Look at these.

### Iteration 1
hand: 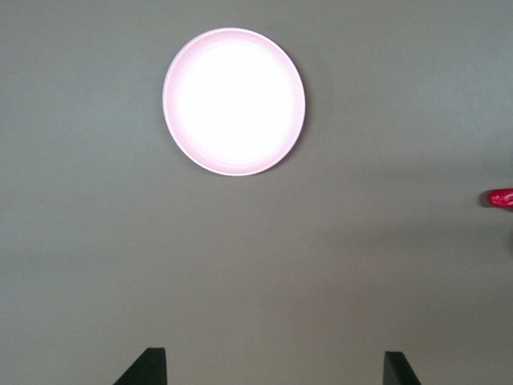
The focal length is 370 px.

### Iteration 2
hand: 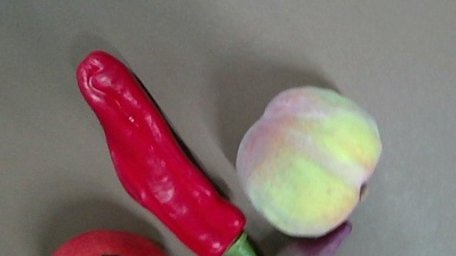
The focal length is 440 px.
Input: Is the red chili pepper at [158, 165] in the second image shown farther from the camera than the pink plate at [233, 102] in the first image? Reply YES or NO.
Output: NO
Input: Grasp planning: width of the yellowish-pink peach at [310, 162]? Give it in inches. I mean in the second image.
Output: 2.6
